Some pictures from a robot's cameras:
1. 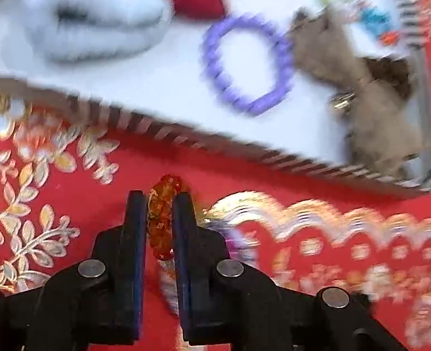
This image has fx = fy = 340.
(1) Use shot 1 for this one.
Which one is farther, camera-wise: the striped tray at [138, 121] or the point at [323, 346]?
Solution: the striped tray at [138, 121]
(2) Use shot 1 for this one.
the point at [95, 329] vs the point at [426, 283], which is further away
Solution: the point at [426, 283]
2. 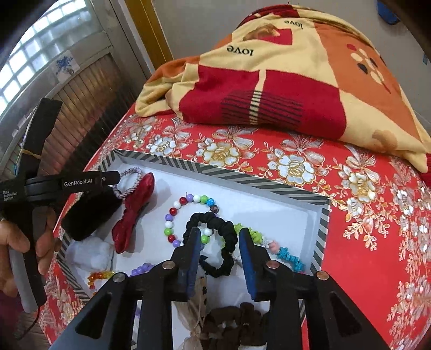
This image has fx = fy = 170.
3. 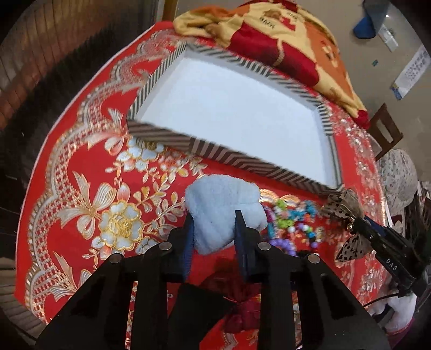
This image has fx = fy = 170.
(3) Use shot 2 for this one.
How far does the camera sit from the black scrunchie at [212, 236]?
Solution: roughly 7.0 inches
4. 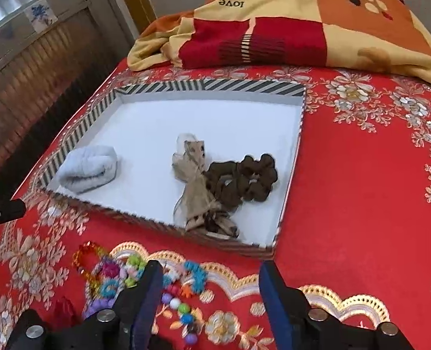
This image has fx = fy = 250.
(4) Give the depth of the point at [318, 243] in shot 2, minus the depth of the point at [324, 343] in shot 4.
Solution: 2.9 inches
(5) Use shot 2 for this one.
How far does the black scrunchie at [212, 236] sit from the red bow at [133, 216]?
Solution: roughly 4.1 inches
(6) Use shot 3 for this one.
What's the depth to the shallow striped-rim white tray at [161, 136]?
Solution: roughly 6.8 inches
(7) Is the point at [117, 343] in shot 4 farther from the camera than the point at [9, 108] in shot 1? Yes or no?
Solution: no
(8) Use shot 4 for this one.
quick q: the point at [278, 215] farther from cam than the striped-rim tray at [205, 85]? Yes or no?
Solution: no
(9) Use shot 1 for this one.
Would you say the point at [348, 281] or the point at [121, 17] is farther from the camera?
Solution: the point at [348, 281]
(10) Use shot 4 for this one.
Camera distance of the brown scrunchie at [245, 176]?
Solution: roughly 9.6 inches
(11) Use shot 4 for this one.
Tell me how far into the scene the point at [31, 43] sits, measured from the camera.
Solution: roughly 16.5 inches
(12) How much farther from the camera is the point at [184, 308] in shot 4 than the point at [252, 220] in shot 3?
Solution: 2.4 inches
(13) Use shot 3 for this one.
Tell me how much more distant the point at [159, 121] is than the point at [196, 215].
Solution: roughly 3.7 inches
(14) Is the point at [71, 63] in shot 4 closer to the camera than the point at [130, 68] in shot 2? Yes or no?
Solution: no
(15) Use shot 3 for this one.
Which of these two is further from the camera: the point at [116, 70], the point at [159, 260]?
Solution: the point at [116, 70]
